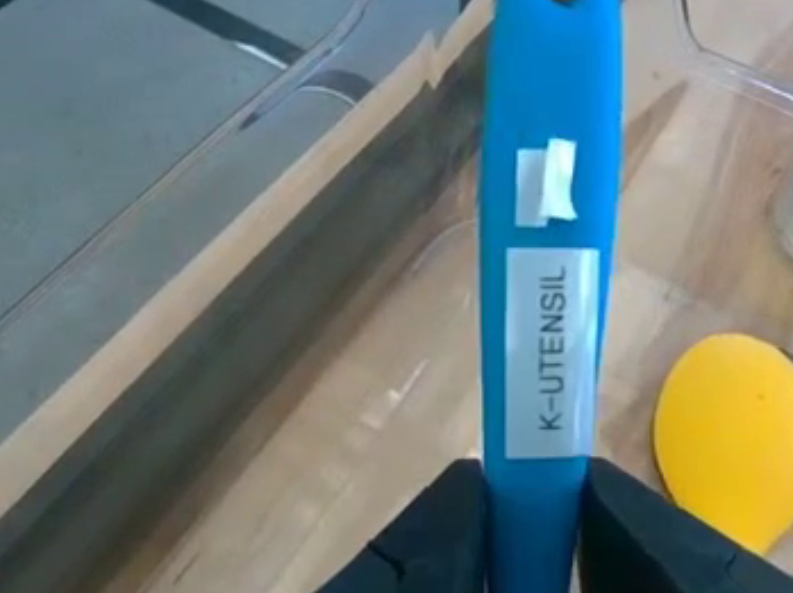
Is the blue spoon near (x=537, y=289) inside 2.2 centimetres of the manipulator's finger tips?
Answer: No
